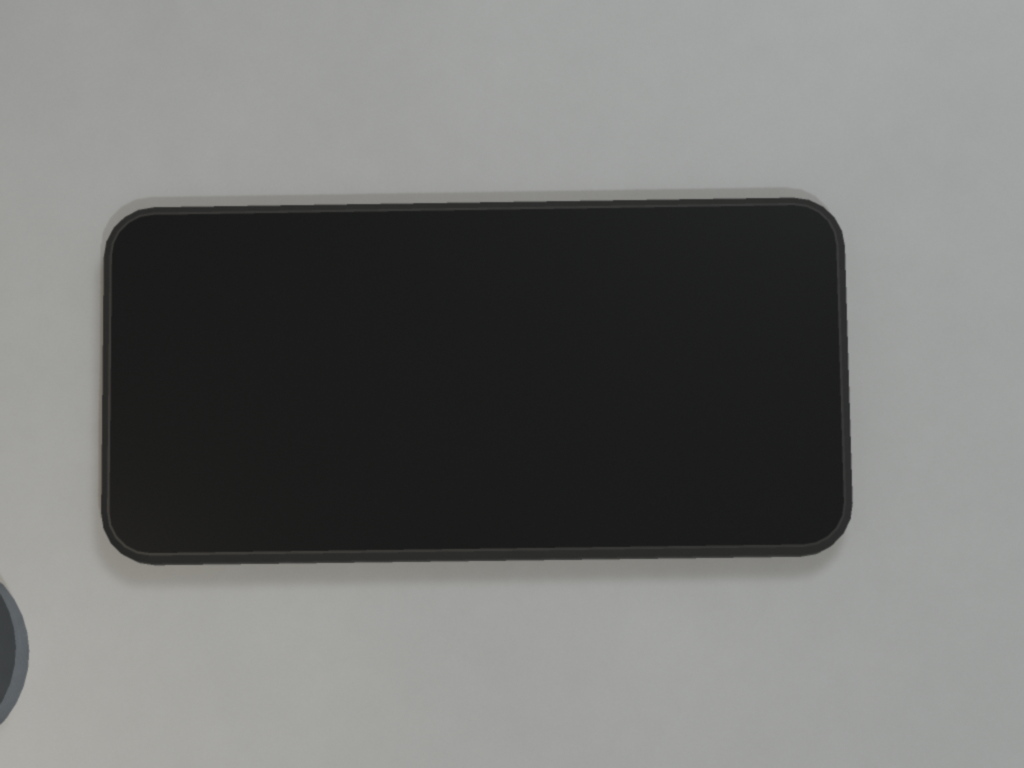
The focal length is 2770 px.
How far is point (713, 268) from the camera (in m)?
0.58
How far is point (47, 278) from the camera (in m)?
0.59
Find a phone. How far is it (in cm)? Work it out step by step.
Position in the image: (475, 382)
Endpoints: (102, 386), (848, 376)
Apparent size = √((848 − 102)² + (386 − 376)²) = 746 px
Real size ≈ 15.5 cm
Depth = focal length × real size ÷ apparent size = 2770 × 15.5 ÷ 746 = 57.6 cm
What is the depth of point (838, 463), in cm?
57.3
